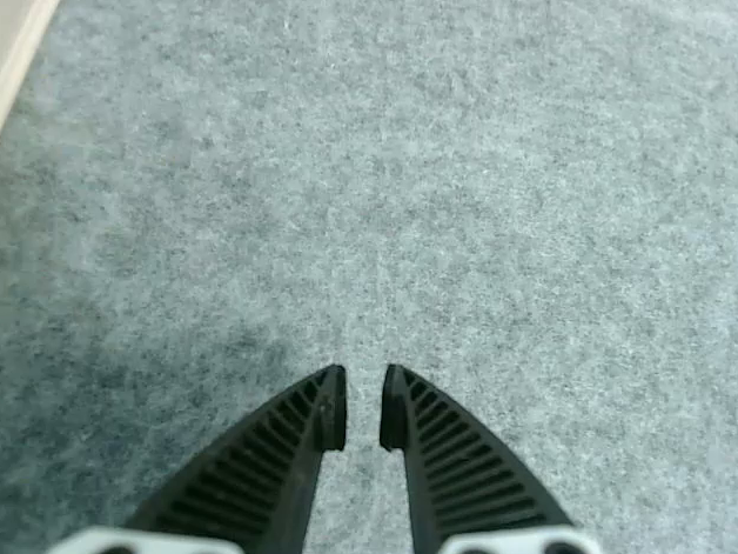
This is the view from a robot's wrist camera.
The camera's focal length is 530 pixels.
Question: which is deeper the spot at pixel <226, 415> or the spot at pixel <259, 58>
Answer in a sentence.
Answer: It's the spot at pixel <259, 58>.

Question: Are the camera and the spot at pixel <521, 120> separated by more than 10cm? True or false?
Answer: true

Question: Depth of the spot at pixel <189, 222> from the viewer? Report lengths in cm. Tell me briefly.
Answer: Estimated at 17.3cm.

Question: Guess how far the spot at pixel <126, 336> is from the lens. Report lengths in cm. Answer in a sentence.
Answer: It's 15.5cm away.

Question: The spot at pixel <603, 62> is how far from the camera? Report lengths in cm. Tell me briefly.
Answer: Roughly 25.4cm.

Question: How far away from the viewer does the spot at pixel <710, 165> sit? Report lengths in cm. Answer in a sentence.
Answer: The spot at pixel <710, 165> sits about 24.0cm away.

